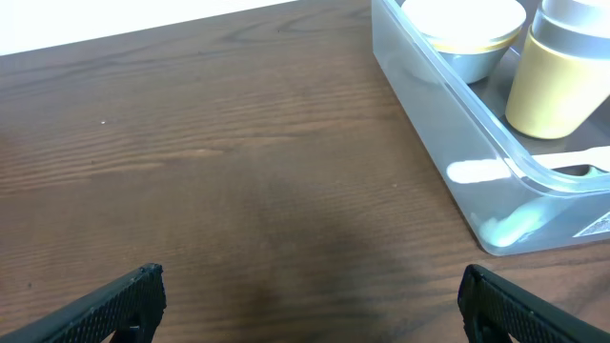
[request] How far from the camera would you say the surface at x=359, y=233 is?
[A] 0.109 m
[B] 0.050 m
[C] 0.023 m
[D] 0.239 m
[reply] D
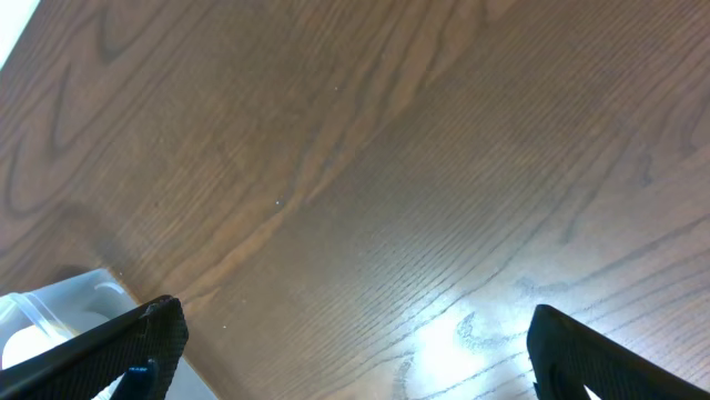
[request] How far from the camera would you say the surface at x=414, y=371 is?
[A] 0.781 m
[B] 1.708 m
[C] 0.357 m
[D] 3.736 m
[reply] C
